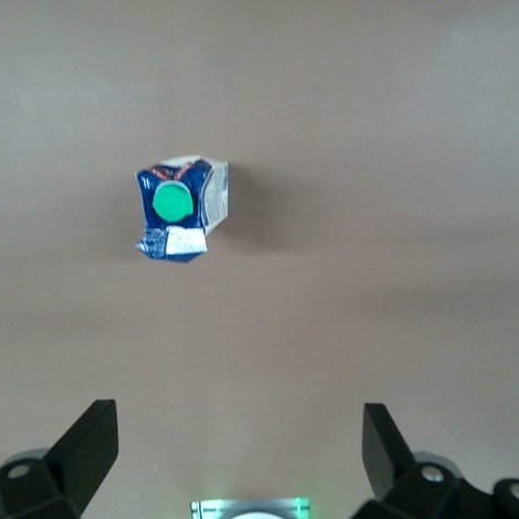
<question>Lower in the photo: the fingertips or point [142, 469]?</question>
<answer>point [142, 469]</answer>
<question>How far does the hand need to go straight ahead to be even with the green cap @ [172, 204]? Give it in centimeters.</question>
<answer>around 20.4 cm</answer>
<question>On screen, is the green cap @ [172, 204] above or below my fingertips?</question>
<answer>above</answer>
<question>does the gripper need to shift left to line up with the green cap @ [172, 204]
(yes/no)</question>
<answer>yes</answer>
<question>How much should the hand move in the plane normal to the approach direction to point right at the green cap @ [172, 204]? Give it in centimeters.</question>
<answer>7.2 cm left; 8.5 cm up</answer>
